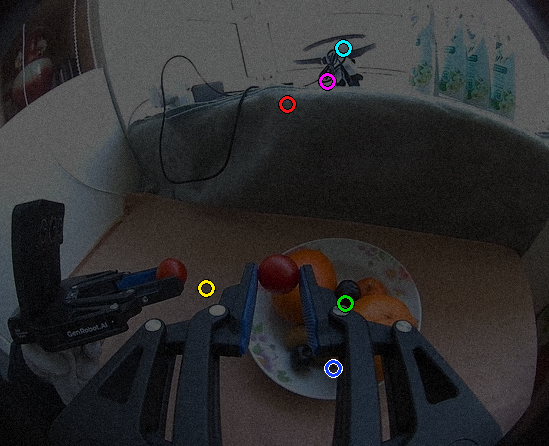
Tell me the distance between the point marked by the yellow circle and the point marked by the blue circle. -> 18.7 centimetres.
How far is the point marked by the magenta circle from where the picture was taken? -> 24.7 centimetres.
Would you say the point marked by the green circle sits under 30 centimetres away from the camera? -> Yes.
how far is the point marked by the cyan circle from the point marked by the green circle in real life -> 46.8 centimetres.
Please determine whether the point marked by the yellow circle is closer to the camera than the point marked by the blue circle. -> No.
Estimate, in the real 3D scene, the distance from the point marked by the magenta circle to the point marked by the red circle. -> 9.5 centimetres.
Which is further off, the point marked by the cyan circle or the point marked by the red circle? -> The point marked by the cyan circle.
